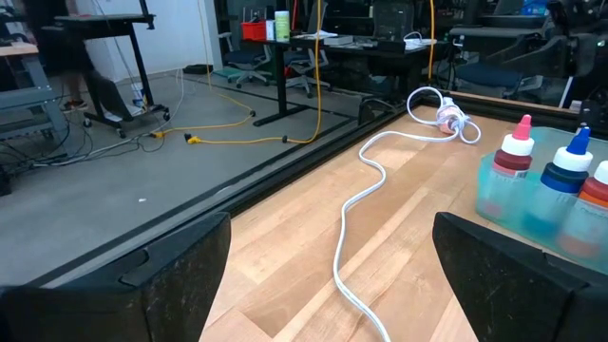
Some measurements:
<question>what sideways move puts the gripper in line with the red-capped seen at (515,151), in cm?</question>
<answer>20.7cm right, roughly.</answer>
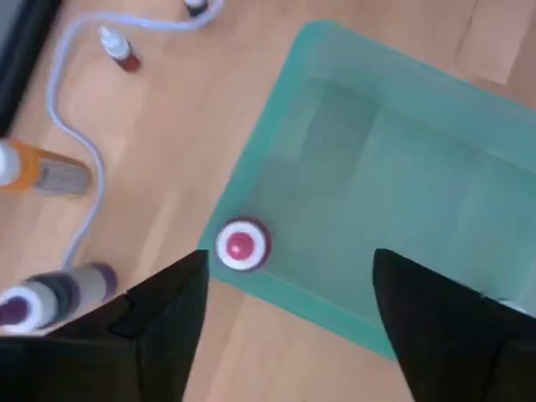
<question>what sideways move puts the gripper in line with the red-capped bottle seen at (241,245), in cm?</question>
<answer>2.1cm left, roughly.</answer>
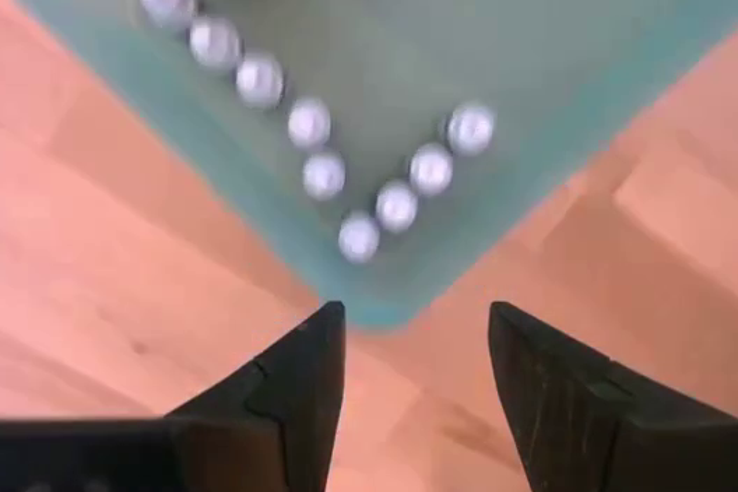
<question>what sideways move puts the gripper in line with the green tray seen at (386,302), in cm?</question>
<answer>1.2cm left, roughly.</answer>
